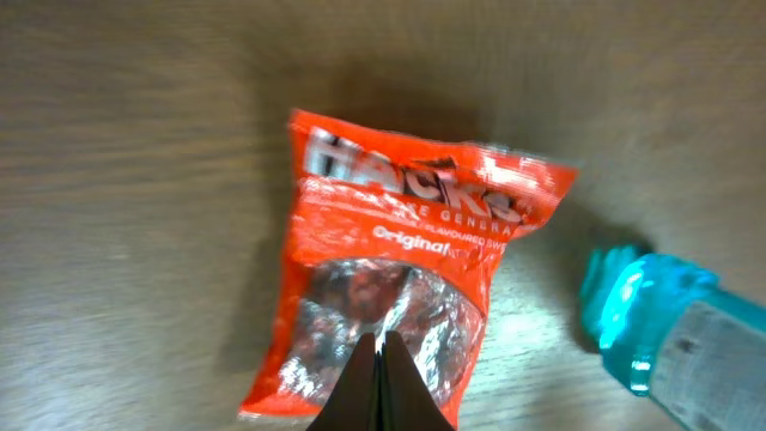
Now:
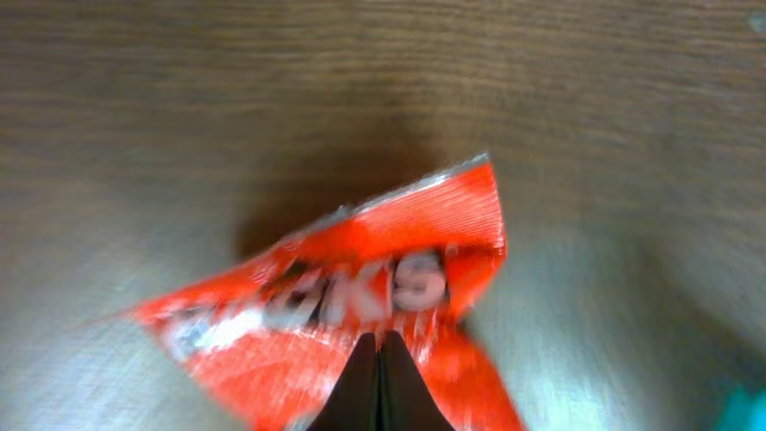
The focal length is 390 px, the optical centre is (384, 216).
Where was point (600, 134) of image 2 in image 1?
[482, 80]
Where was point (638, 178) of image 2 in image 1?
[512, 110]
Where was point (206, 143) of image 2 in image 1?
[176, 124]
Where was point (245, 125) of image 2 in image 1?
[209, 104]
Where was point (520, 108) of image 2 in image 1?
[423, 67]
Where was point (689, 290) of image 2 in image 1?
hidden
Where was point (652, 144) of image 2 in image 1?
[518, 83]
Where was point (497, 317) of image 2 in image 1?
hidden
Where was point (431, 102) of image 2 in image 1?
[357, 69]
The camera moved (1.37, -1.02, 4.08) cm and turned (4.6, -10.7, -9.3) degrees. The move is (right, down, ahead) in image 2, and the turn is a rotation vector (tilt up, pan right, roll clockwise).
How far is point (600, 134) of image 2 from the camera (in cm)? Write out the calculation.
Match in image 1: (482, 80)
Lens distortion: small
Without the rotation = (482, 80) rotated by (-4.6, 10.7, 9.3) degrees = (580, 130)
Disparity in x = 580 − 600 = -20 px
Pixels from centre = 580 − 384 = 196 px
Depth = (focal length × move right − pixels from centre × move ahead) / disparity = (390 × 1.37 − 196 × 4.08) / (-20) = (534.3 − 799.68) / (-20) = -265.38 / (-20) = 13.3 cm
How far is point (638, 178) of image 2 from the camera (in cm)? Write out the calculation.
Match in image 1: (512, 110)
Lens distortion: small
Without the rotation = (512, 110) rotated by (-4.6, 10.7, 9.3) degrees = (610, 165)
Disparity in x = 610 − 638 = -28 px
Pixels from centre = 610 − 384 = 226 px
Depth = (focal length × move right − pixels from centre × move ahead) / disparity = (390 × 1.37 − 226 × 4.08) / (-28) = (534.3 − 922.08) / (-28) = -387.78 / (-28) = 13.8 cm
